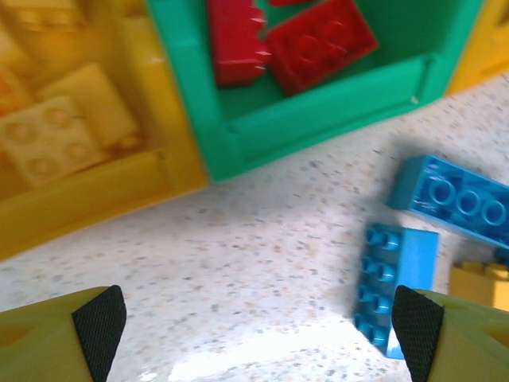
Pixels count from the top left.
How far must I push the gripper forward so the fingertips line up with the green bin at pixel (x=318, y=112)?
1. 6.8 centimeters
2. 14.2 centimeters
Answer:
1
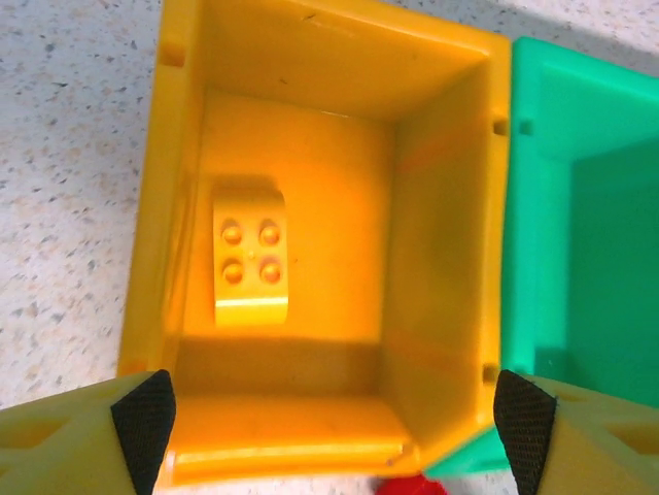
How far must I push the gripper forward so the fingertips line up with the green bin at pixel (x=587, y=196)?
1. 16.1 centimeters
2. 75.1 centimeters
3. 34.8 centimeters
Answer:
1
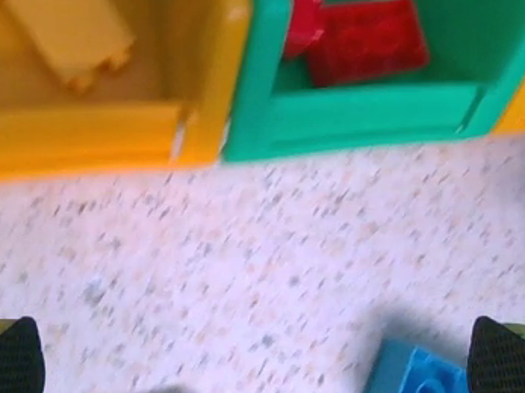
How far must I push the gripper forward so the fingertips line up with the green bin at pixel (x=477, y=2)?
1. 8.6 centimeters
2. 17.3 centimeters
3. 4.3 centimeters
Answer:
2
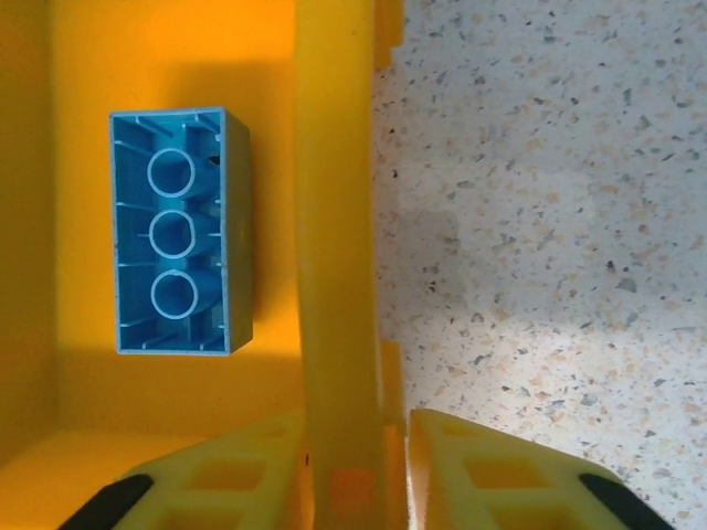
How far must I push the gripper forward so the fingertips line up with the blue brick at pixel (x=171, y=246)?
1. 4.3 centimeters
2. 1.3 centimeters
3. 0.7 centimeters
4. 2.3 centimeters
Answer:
1
